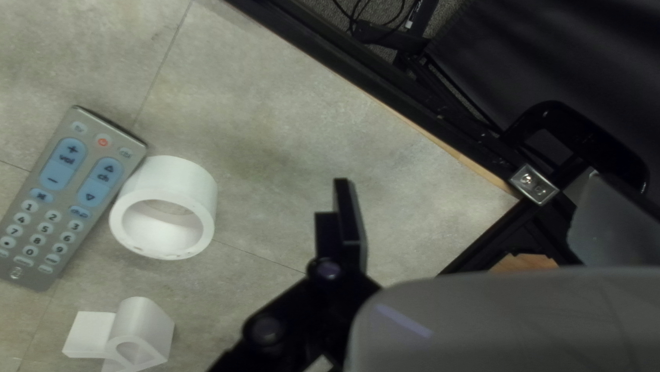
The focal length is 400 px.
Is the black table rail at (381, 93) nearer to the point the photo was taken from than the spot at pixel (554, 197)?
yes
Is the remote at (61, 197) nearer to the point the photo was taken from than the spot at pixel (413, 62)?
yes
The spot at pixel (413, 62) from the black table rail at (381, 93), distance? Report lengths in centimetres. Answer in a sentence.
In the real scene, the spot at pixel (413, 62) and the black table rail at (381, 93) are separated by 90.7cm, point to point.
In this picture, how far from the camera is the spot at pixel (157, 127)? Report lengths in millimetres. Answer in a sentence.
The camera is separated from the spot at pixel (157, 127) by 260mm.
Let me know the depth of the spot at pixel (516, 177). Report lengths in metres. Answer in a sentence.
The spot at pixel (516, 177) is at a depth of 0.326m.
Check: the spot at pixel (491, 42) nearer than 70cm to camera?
no
